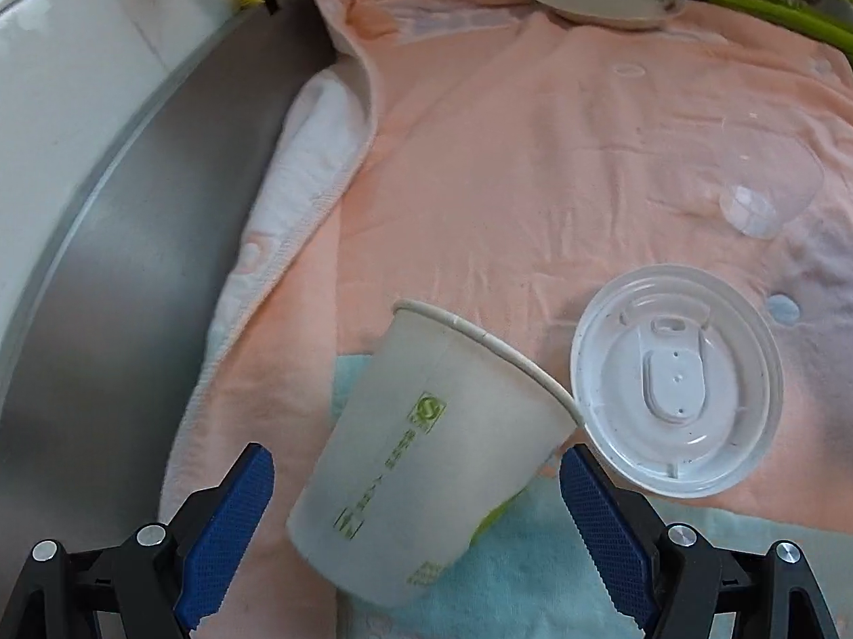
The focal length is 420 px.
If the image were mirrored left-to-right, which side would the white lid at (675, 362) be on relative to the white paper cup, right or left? left
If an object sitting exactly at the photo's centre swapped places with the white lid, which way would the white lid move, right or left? left
